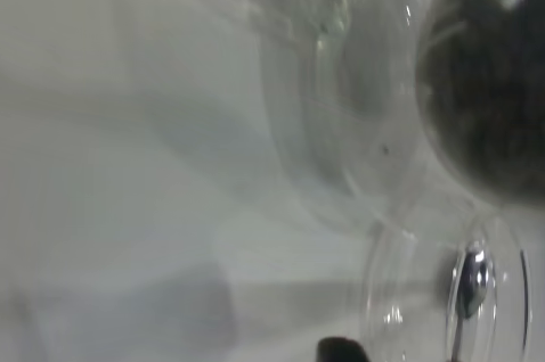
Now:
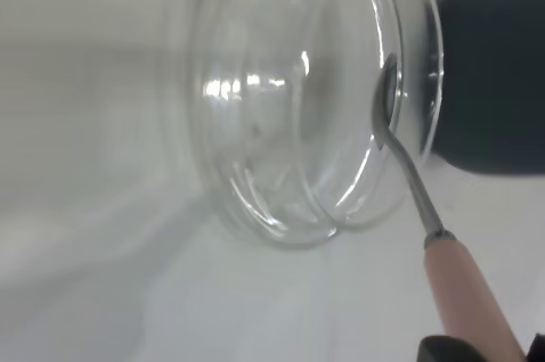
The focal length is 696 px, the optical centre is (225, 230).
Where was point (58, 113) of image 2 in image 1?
[306, 311]
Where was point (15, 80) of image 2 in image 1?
[286, 289]
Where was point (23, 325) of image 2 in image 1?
out of view
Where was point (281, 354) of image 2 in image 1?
out of view
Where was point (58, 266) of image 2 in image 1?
out of view
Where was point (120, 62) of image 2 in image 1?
[344, 277]
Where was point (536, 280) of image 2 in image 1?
out of view
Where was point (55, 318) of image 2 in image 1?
out of view
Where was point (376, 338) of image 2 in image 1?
out of view
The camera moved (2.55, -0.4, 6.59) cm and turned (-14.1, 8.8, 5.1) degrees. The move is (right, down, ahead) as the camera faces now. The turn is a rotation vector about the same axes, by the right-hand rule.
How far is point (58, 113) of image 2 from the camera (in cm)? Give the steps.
Match in image 1: (306, 311)
Lens distortion: small
Corrected for the turn = (306, 311) rotated by (14.1, -8.8, -5.1) degrees = (198, 136)
Shift in x = 198 - 58 = 140 px
Pixels from centre = 198 - 225 = -27 px
Depth = (focal length * move right - pixels from centre * move ahead) / shift = (696 * 2.55 - (-27) * 6.59) / 140 = (1774.8 - (-177.93)) / 140 = 1952.73 / 140 = 13.9 cm
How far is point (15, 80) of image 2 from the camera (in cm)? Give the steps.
Match in image 1: (286, 289)
Lens distortion: small
Corrected for the turn = (286, 289) rotated by (14.1, -8.8, -5.1) degrees = (176, 116)
Shift in x = 176 - 15 = 161 px
Pixels from centre = 176 - 225 = -49 px
Depth = (focal length * move right - pixels from centre * move ahead) / shift = (696 * 2.55 - (-49) * 6.59) / 161 = (1774.8 - (-322.91)) / 161 = 2097.71 / 161 = 13.0 cm
